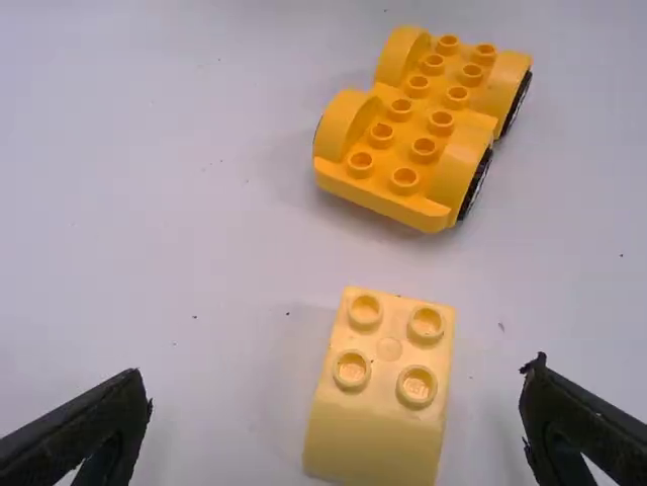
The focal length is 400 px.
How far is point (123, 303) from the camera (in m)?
0.136
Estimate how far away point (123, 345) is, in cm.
12.7
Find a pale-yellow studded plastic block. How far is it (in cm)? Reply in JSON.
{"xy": [376, 425], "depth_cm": 9.4}
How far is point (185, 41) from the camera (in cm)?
22.2
